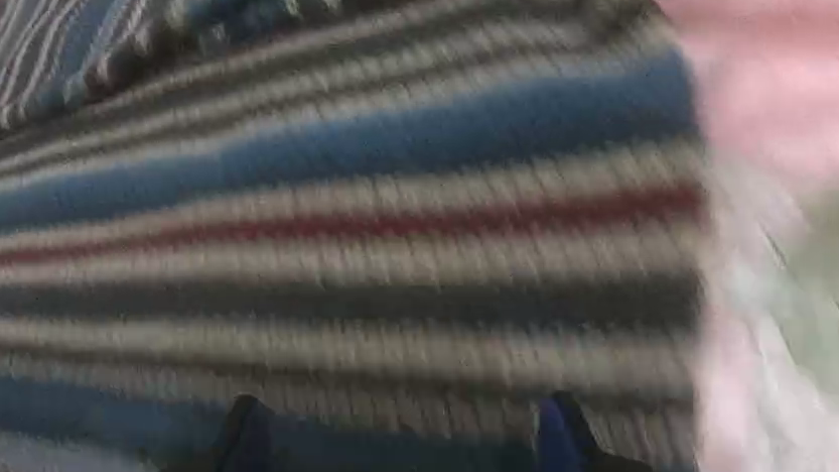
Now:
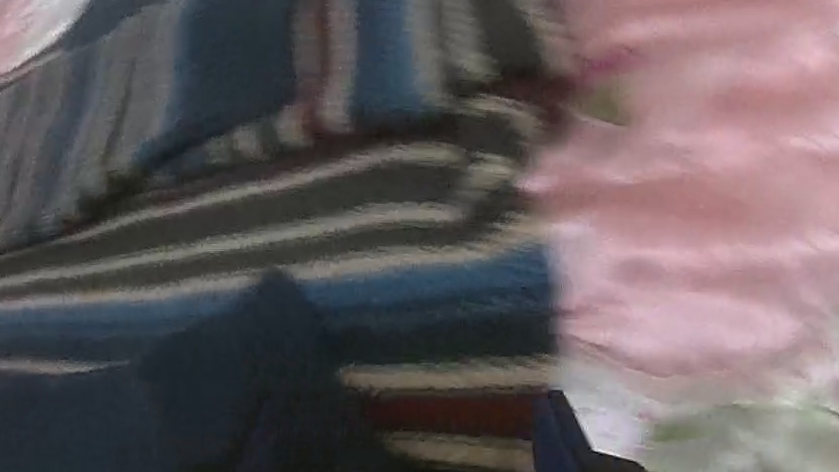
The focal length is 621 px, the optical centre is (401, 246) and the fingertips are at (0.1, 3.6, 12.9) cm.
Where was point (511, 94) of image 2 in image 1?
out of view
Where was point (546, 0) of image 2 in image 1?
out of view
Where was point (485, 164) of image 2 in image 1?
out of view
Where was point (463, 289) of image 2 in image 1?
[595, 92]
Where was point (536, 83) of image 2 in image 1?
out of view
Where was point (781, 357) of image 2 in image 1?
out of view
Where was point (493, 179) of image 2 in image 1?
out of view
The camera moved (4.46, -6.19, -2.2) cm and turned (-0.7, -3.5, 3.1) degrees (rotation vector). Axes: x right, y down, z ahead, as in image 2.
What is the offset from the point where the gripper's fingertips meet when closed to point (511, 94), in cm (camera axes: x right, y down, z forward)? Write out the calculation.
Match in image 1: out of view, so can't triangulate
Depth by eye: about 19.1 cm
Right of the camera: about 3.5 cm
Down from the camera: about -4.8 cm
From the fingertips = (right, down, depth) - fingertips = (3.5, -4.8, 19.1) - (0.1, 3.6, 12.9) = (3.4, -8.4, 6.2) cm
Between the fingers? no
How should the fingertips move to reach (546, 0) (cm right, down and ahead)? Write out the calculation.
Match in image 1: out of view, so can't triangulate
Depth by eye: about 19.5 cm
Right of the camera: about 4.9 cm
Down from the camera: about -8.3 cm
From the fingertips = (right, down, depth) - fingertips = (4.9, -8.3, 19.5) - (0.1, 3.6, 12.9) = (4.8, -11.9, 6.6) cm
Between the fingers? no
